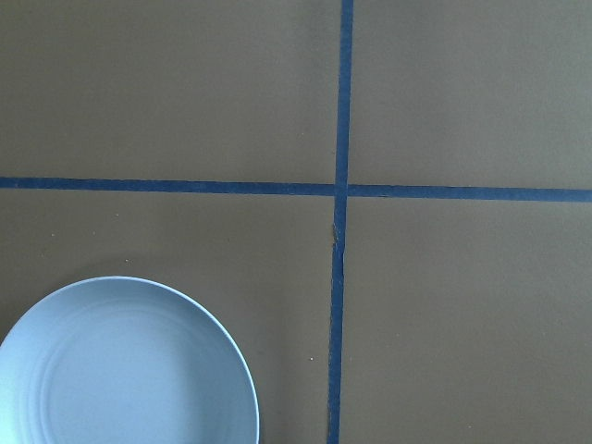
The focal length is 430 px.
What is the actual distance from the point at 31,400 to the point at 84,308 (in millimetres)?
94

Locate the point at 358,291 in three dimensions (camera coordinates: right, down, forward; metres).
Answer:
(0.052, 0.060, 0.361)

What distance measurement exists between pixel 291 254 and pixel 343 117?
0.414 ft

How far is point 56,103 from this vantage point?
1.263ft

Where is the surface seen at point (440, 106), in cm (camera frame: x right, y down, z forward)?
(12.1, -9.6, 36.1)

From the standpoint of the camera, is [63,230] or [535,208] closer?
[535,208]

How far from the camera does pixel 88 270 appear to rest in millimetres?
379

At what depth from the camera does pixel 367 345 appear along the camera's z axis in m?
0.359

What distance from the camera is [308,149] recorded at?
368 millimetres

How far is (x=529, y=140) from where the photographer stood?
13.99 inches

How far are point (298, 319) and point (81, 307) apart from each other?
0.599 feet

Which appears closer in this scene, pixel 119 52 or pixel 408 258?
pixel 408 258

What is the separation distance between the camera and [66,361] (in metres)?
0.369

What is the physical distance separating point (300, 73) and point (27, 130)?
252 millimetres

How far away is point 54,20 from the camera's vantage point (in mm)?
387

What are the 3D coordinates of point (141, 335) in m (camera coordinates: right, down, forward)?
(-0.134, 0.099, 0.368)

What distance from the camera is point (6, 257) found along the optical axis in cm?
38.4

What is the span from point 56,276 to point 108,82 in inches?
7.04

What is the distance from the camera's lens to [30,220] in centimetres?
38.4

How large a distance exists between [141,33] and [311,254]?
0.248 m
